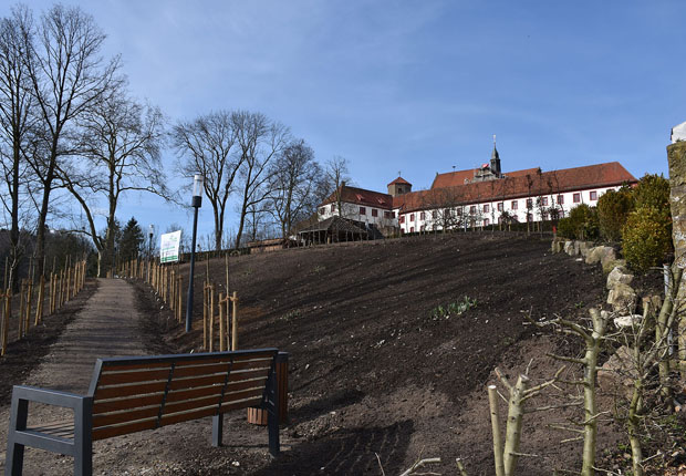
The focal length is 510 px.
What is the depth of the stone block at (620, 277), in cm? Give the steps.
Edges: (606, 277), (633, 277)
Real size ≈ 31.6 cm
Size in the image = 633 - 606 = 27 px
Distance = focal length × real size / size in the image = 510 × 31.6 / 27 = 596.9 cm
